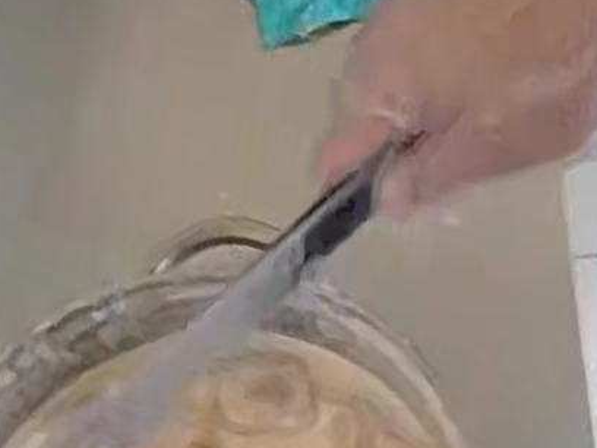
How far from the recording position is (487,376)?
2.748 ft

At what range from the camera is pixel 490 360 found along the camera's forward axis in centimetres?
83.8

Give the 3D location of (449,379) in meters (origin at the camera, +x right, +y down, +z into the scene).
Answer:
(0.115, 0.118, 0.839)

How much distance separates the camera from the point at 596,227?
153.1 centimetres

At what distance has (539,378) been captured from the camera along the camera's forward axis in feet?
2.744

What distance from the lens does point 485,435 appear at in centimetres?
83.6

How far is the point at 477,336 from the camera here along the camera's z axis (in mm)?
835

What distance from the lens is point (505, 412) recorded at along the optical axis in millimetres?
837

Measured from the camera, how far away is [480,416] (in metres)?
0.836

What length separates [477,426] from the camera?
836mm
